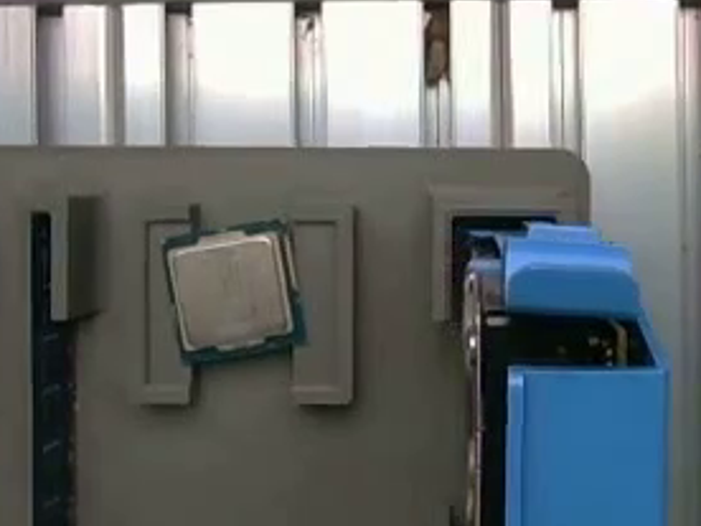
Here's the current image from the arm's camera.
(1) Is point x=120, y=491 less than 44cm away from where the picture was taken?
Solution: Yes.
